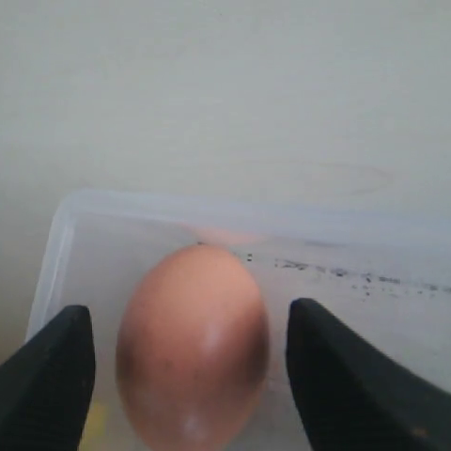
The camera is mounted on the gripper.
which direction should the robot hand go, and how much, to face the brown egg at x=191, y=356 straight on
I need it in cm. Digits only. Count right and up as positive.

[0.1, -0.3]

